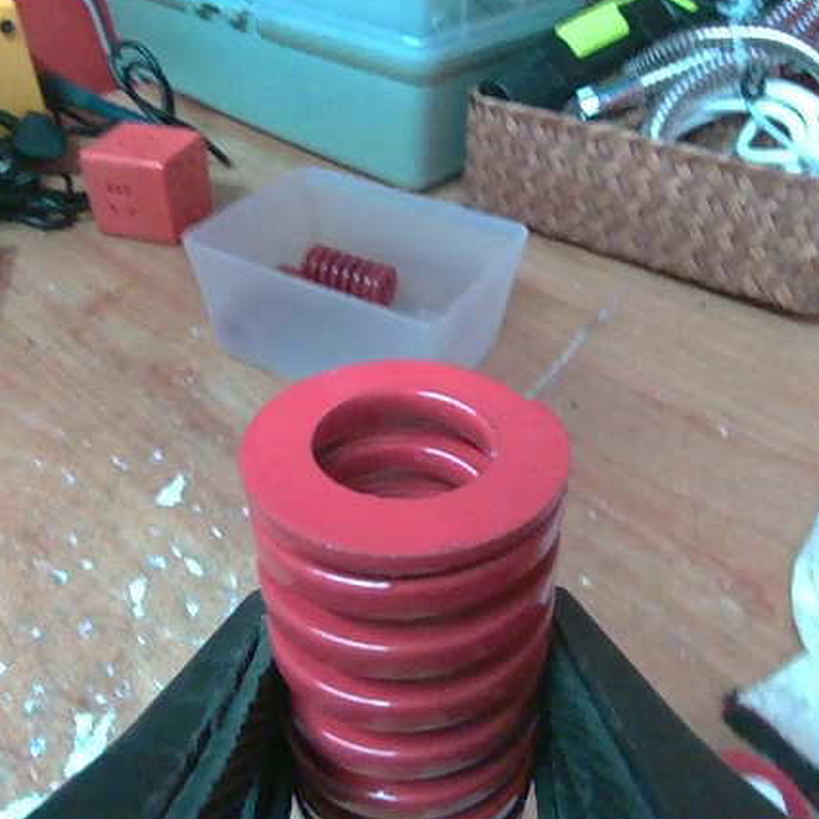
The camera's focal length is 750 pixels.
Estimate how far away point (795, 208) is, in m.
0.41
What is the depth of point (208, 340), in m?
0.42
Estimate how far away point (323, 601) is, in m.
0.06
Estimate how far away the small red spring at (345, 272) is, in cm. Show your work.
Physical span ≈ 5.7 cm
Edges: (304, 258), (396, 289)
Span in the image = sqrt((396 - 304)^2 + (289 - 258)^2) = 97 px
Depth = focal length * physical span / span in the image = 750 * 5.7 / 97 = 44.1 cm
